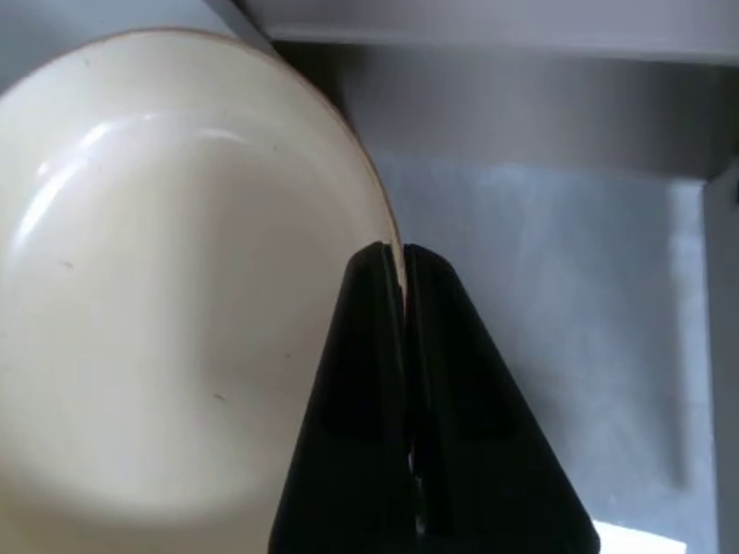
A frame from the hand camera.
Pixel x=562, y=409 — depth in cm? Round it. Leave out the unit.
Answer:
74
Distance of pixel x=687, y=446 relative to pixel x=567, y=442 in cm? Round it. Leave out the unit.
Answer:
14
Pixel x=566, y=311: more than 100cm from the lens or not? (Y/N)
Answer:
N
At what distance from the camera does pixel x=643, y=386 appear in cm? Round it. Leave out the unit.
Answer:
72
Tell me how far into the scene pixel x=567, y=442 sits, measured from the camera. Answer in cm. Round it. Leave out the unit.
Answer:
74
what depth is pixel x=613, y=458 at
Answer in cm. Round it. Leave out the unit.
Answer:
73
How far would I have to move to get from pixel x=566, y=311 to pixel x=602, y=419 in a straight line in cm? Round it. Leave out the unit.
Answer:
15
How far into the scene is pixel x=602, y=419, counting from the camera in cm? Round it. Leave out the unit.
Answer:
73
